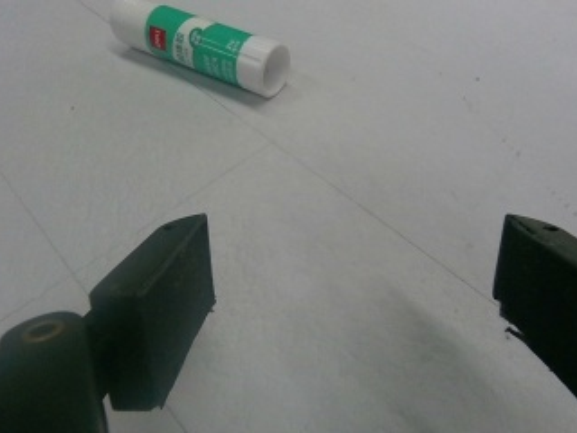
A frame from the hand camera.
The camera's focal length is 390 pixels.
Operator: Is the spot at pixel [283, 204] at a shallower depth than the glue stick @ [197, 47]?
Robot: Yes
